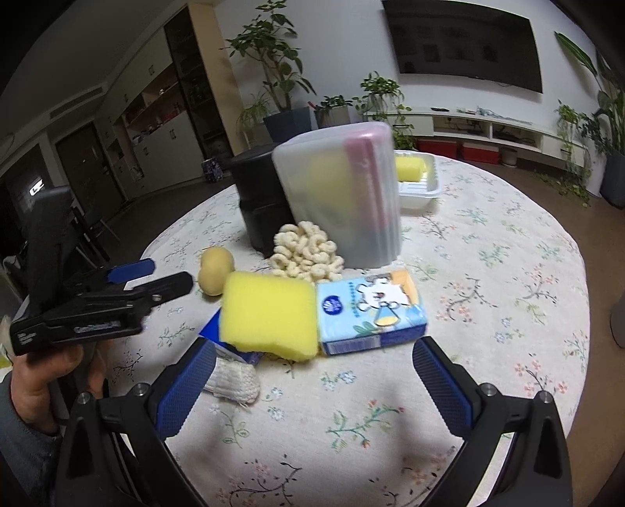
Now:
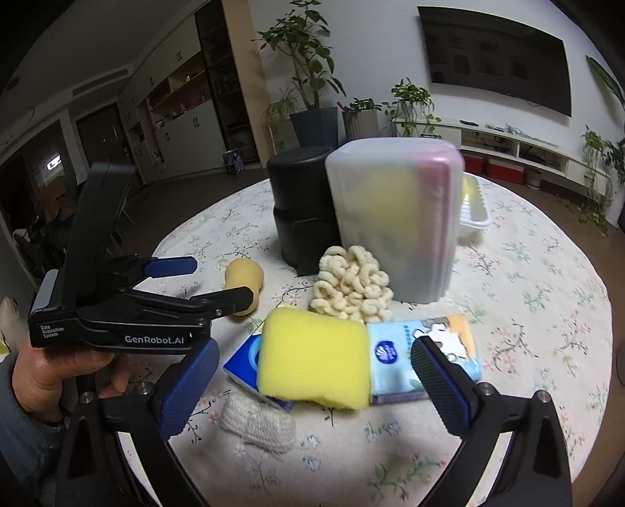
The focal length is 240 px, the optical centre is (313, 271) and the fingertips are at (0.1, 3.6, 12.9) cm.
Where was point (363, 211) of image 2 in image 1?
[306, 190]
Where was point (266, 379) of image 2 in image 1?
[225, 334]
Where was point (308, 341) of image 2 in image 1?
[258, 296]
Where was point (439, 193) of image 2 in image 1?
[366, 164]
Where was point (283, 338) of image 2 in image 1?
[236, 296]
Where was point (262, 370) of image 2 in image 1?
[221, 327]
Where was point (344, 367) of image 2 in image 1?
[292, 317]
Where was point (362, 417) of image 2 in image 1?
[319, 367]
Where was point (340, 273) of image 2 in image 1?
[292, 245]
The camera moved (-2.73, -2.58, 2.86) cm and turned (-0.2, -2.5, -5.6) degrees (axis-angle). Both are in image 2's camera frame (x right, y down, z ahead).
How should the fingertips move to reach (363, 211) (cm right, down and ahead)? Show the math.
Same point in image 1: (306, 190)
Lens distortion: small
Without the rotation = (306, 190) rotated by (0.2, 2.5, 5.6) degrees = (324, 189)
Shift in x = 324 − 363 = -39 px
Pixels from centre = 324 − 313 = 11 px
Depth = (focal length × move right − pixels from centre × move ahead) ÷ shift = (240 × (-2.73) − 11 × 2.86) ÷ (-39) = (-655.2 − 31.46) ÷ (-39) = -686.66 ÷ (-39) = 17.6 cm
Right of the camera ≈ 3.8 cm
Down from the camera ≈ -4.6 cm
From the fingertips = (right, down, depth) − fingertips = (3.8, -4.6, 17.6) − (0.1, 3.6, 12.9) = (3.7, -8.2, 4.7) cm
Between the fingers? no
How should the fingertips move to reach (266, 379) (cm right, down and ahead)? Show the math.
Same point in image 1: (225, 334)
Lens distortion: too large to triangulate
Depth ≈ 11.3 cm
Right of the camera ≈ -2.4 cm
Down from the camera ≈ 5.6 cm
From the fingertips = (right, down, depth) − fingertips = (-2.4, 5.6, 11.3) − (0.1, 3.6, 12.9) = (-2.5, 2.0, -1.6) cm
Between the fingers? maybe
